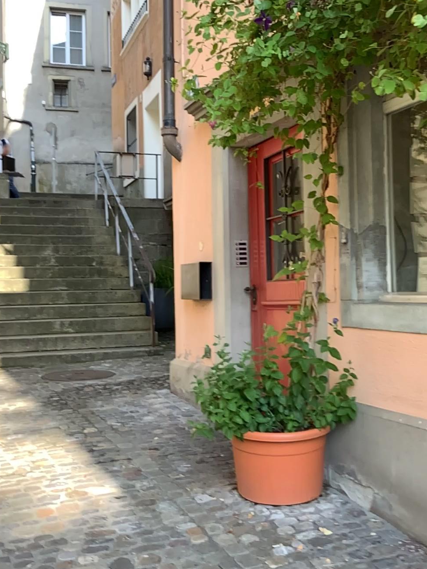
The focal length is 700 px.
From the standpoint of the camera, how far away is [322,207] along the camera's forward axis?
11.7 ft

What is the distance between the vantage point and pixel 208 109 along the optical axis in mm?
3263

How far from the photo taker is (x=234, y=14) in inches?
130

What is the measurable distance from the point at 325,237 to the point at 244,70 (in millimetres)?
934

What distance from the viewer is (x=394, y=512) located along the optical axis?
3.10 metres

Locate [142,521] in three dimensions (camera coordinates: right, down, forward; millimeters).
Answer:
(-319, 1070, 3186)

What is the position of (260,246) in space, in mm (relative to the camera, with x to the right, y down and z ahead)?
(325, -259, 4806)

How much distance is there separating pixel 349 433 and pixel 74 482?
143 centimetres

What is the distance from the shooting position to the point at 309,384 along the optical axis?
3.49 meters

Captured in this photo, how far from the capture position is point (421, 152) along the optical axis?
3.68 meters

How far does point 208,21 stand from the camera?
3.33 metres

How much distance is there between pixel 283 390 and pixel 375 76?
1.70 m

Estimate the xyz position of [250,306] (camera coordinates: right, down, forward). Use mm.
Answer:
(262, 149, 4903)

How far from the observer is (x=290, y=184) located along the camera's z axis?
4477 millimetres

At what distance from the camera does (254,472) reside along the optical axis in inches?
133
